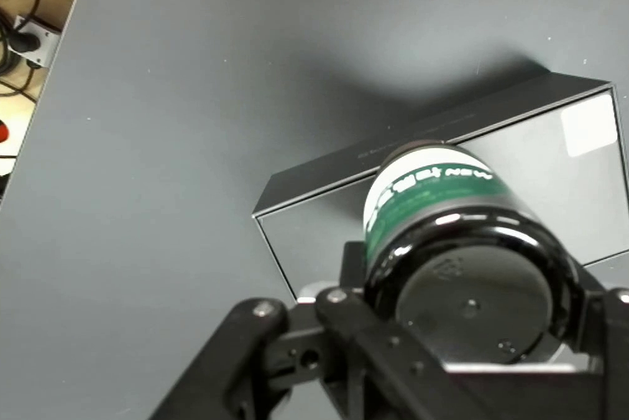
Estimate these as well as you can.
Grasp planning: width of the white sticker near 588,116 (cm)? No need to be exact. Write numbers in words. three centimetres
Checking: how far is the box near 539,129 from the white sticker near 588,116 (cm)? No need to be exact. Write numbers in words. three centimetres
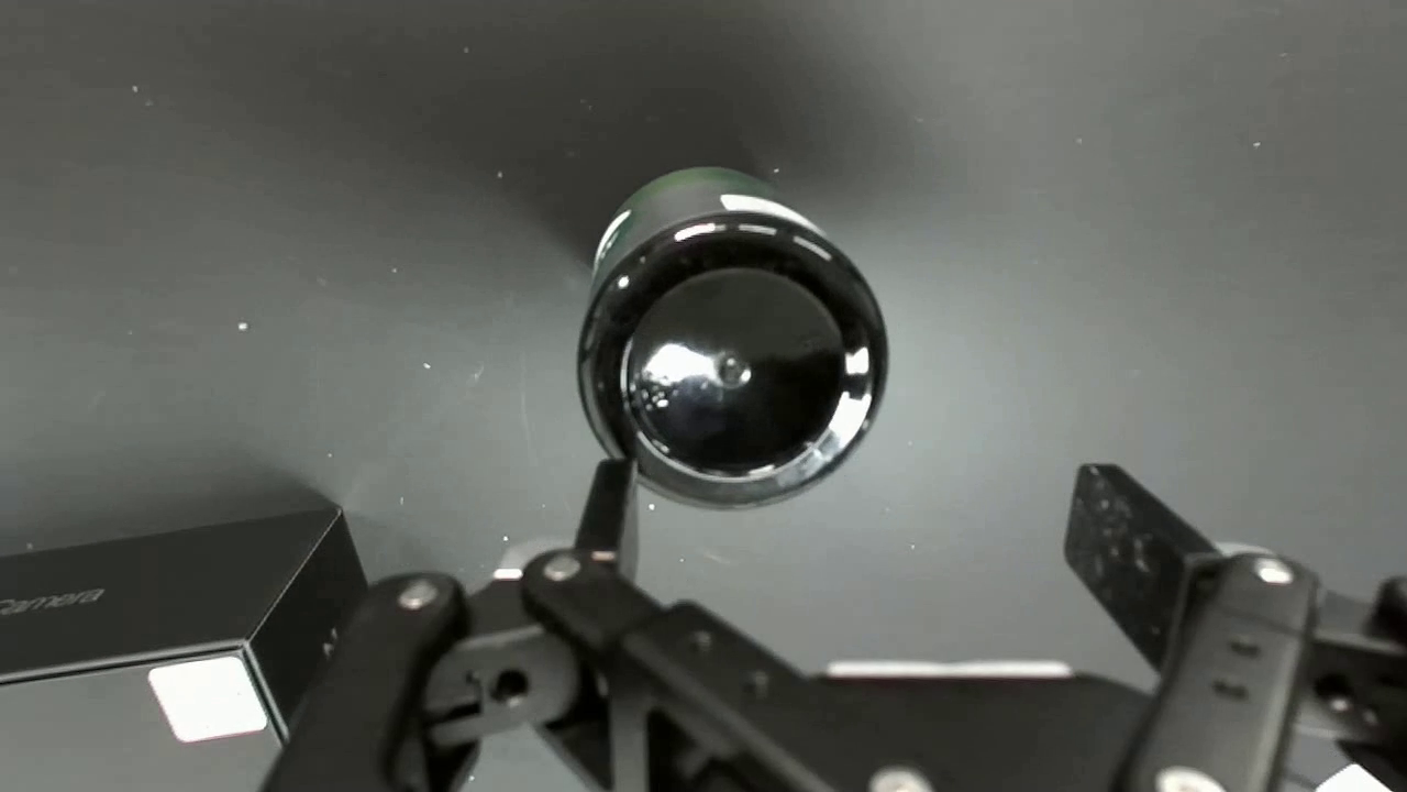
Checking: how far is the black box near 168,628 from the white sticker near 202,689 (cm)? No need to be exact. Write numbers in words. two centimetres
